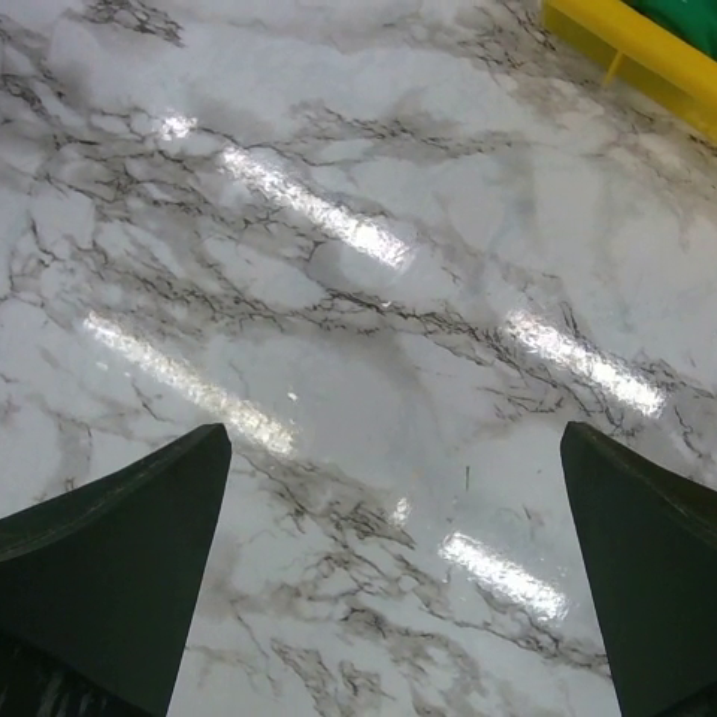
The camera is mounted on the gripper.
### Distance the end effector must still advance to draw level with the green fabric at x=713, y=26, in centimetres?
~18.5 cm

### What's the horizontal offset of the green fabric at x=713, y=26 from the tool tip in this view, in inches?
5.3 in to the right

